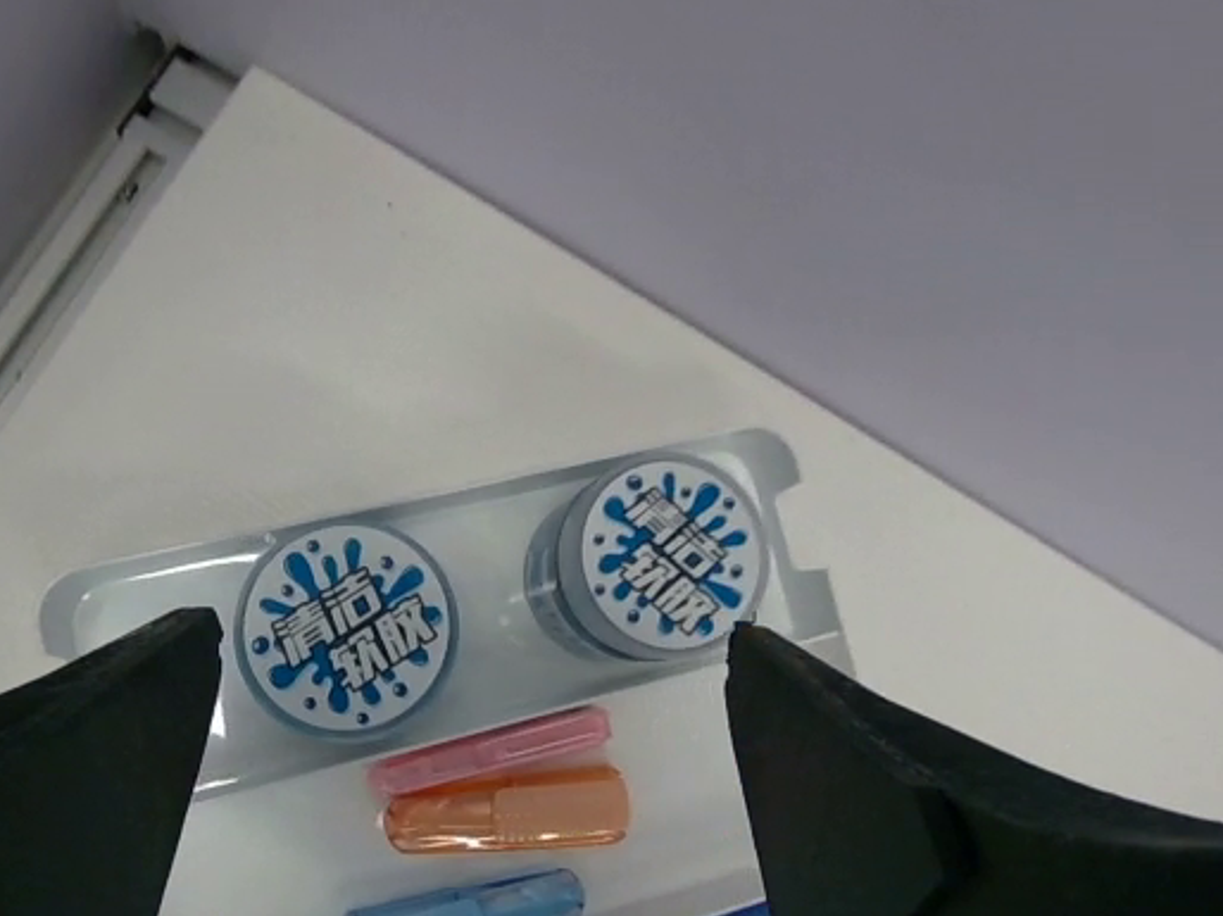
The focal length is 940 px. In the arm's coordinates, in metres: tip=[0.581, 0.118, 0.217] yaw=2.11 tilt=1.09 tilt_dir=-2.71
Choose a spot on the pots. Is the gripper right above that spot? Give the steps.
Pots: at (339, 629)
Going straight down, the gripper lands at: (395, 674)
Error right in the image ≈ -0.016 m
Error up in the image ≈ 0.012 m
Image right, in the arm's axes = (cos(yaw), sin(yaw)) = (cos(2.11), sin(2.11)) = (-0.513, 0.858)
Image up, in the arm's axes = (-sin(yaw), cos(yaw)) = (-0.858, -0.513)
Move = error right × image right + error up × image up = -0.016 × (-0.513, 0.858) + 0.012 × (-0.858, -0.513) = (-0.002, -0.020) m
Target = tip + move = (0.581, 0.118) + (-0.002, -0.020) = (0.579, 0.098) m
Length of the move = √((-0.002)² + (-0.020)²) = 0.02010 m
Lined up (within 0.02 m)? 0.02010 ≥ 0.02, so no
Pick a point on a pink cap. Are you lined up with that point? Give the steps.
Pink cap: at (486, 753)
Going straight down, the gripper lands at: (395, 674)
Error right in the image ≈ 0.037 m
Error up in the image ≈ -0.023 m
Image right, in the arm's axes = (cos(yaw), sin(yaw)) = (cos(2.11), sin(2.11)) = (-0.513, 0.858)
Image up, in the arm's axes = (-sin(yaw), cos(yaw)) = (-0.858, -0.513)
Move = error right × image right + error up × image up = 0.037 × (-0.513, 0.858) + (-0.023) × (-0.858, -0.513) = (0.001, 0.044) m
Target = tip + move = (0.581, 0.118) + (0.001, 0.044) = (0.582, 0.162) m
Length of the move = √(0.001² + 0.044²) = 0.044 m
Lined up (within 0.02 m)? 0.044 ≥ 0.02, so no
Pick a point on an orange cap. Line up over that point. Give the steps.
Orange cap: at (505, 807)
Going straight down, the gripper lands at: (395, 674)
Error right in the image ≈ 0.046 m
Error up in the image ≈ -0.042 m
Image right, in the arm's axes = (cos(yaw), sin(yaw)) = (cos(2.11), sin(2.11)) = (-0.513, 0.858)
Image up, in the arm's axes = (-sin(yaw), cos(yaw)) = (-0.858, -0.513)
Move = error right × image right + error up × image up = 0.046 × (-0.513, 0.858) + (-0.042) × (-0.858, -0.513) = (0.012, 0.061) m
Target = tip + move = (0.581, 0.118) + (0.012, 0.061) = (0.593, 0.179) m
Length of the move = √(0.012² + 0.061²) = 0.062 m
Lined up before moving (within 0.02 m)? 0.062 ≥ 0.02, so no
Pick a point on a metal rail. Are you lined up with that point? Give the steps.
Metal rail: at (5, 350)
Going straight down, the gripper lands at: (395, 674)
Error right in the image ≈ -0.141 m
Error up in the image ≈ 0.121 m
Image right, in the arm's axes = (cos(yaw), sin(yaw)) = (cos(2.11), sin(2.11)) = (-0.513, 0.858)
Image up, in the arm's axes = (-sin(yaw), cos(yaw)) = (-0.858, -0.513)
Move = error right × image right + error up × image up = -0.141 × (-0.513, 0.858) + 0.121 × (-0.858, -0.513) = (-0.031, -0.183) m
Target = tip + move = (0.581, 0.118) + (-0.031, -0.183) = (0.550, -0.065) m
Length of the move = √((-0.031)² + (-0.183)²) = 0.186 m
Lined up (within 0.02 m)? 0.186 ≥ 0.02, so no
